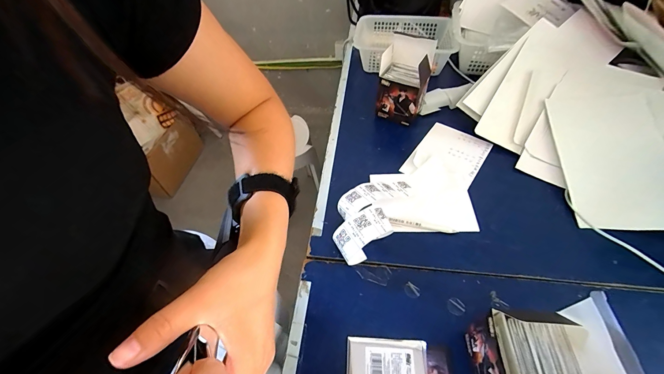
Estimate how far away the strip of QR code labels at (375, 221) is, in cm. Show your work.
Edges: (336, 245), (406, 175)
Actual size ≈ 17.2 cm
Apparent size = √((406 − 336)² + (245 − 175)²) = 99 px
Focal length ≈ 290 px
Distance = focal length × actual size / apparent size = 290 × 17.2 / 99 = 50.4 cm
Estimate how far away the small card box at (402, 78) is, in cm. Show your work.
Edges: (412, 34), (394, 121)
Actual size ≈ 19.4 cm
Apparent size = √((412 − 394)² + (121 − 34)²) = 89 px
Distance = focal length × actual size / apparent size = 290 × 19.4 / 89 = 63.2 cm
